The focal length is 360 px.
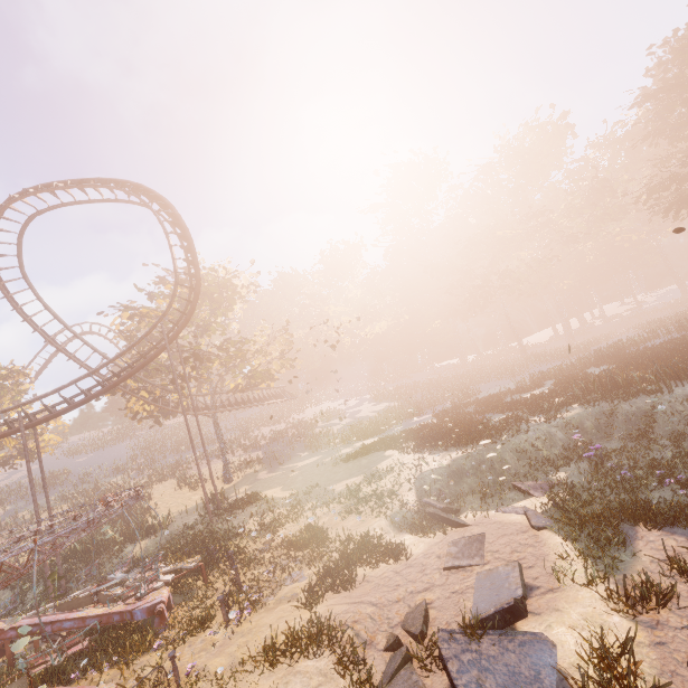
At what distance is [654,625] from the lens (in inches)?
219

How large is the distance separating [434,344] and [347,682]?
6497 centimetres

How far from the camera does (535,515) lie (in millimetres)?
10048

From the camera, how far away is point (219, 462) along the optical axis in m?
39.3

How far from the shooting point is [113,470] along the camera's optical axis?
45975 millimetres

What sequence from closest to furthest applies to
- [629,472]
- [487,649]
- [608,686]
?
[608,686]
[487,649]
[629,472]

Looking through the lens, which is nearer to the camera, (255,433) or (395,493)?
(395,493)

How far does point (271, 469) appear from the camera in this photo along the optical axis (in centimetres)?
3289

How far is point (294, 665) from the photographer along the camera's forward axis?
7.05 meters

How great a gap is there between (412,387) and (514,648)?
164 ft

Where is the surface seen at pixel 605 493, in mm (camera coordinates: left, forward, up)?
(-7431, 10149, -4238)

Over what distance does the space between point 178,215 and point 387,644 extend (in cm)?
2412

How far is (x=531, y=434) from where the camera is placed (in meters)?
15.3

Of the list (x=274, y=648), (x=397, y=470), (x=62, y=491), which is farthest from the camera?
(x=62, y=491)

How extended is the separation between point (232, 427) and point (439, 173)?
2234 inches

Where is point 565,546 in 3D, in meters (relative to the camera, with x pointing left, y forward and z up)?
(-5.18, 8.38, -4.72)

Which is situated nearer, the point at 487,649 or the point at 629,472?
the point at 487,649

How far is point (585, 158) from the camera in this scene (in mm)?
68180

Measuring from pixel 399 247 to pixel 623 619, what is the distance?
5866 centimetres

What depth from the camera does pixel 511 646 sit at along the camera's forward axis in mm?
5962

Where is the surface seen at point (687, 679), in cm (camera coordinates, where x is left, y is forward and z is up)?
(-458, 479, -446)

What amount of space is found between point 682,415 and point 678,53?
3882cm

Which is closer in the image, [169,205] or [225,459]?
[169,205]
